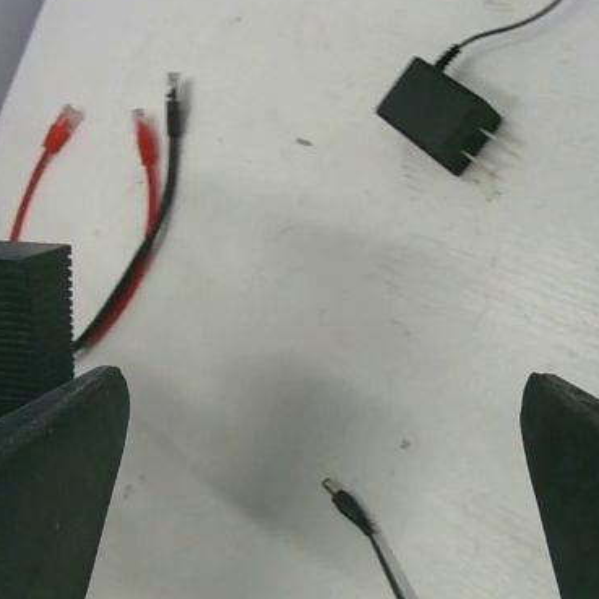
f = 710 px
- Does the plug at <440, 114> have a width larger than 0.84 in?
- yes
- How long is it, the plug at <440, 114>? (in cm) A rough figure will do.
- 5 cm
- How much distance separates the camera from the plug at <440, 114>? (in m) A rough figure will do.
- 0.32 m
